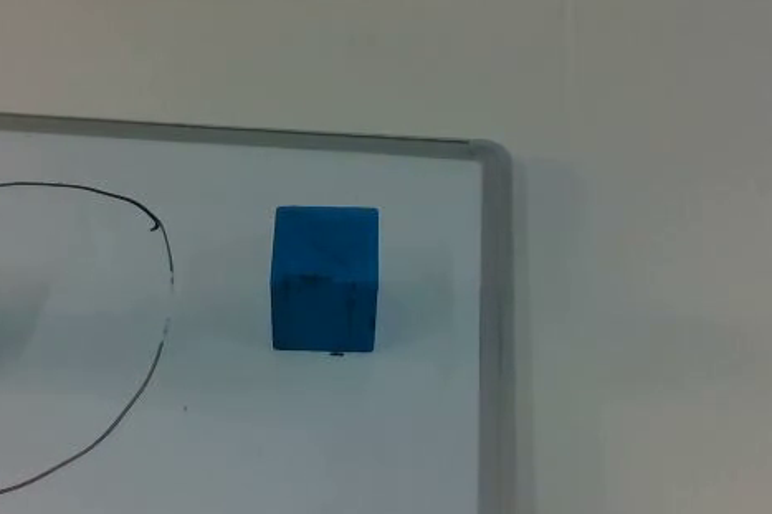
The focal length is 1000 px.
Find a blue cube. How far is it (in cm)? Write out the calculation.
Position in the image: (326, 245)
Edge pixels: (324, 207), (324, 351)
Size in the image = 351 − 207 = 144 px
Actual size ≈ 6.9 cm
Depth = focal length × actual size / size in the image = 1000 × 6.9 / 144 = 47.9 cm
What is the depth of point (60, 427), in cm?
46.5
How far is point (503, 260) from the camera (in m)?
0.534
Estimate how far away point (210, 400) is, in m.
0.474
